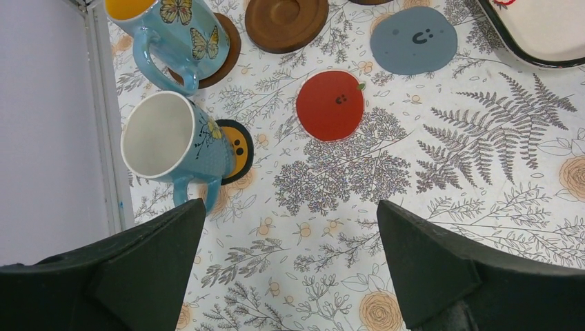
what sideways move puts the gripper in line with the red coaster seen at (330, 100)?
A) left: 1.7 inches
B) right: 1.7 inches
B)
Would the gripper have to move left or right to meet the grey-blue coaster seen at (413, 41)?
A) left
B) right
B)
Do we move right or left to line up with the blue butterfly cup seen at (192, 141)?
A) left
B) right
A)
how much further does the gripper need to advance to be level with the dark brown coaster seen at (285, 22)
A) 44.3 inches
B) 22.8 inches
C) 85.9 inches
D) 11.8 inches
D)
Determine the left-right offset of the dark brown coaster seen at (285, 22) from the fingertips. Give it in inches.
left: 0.4 inches
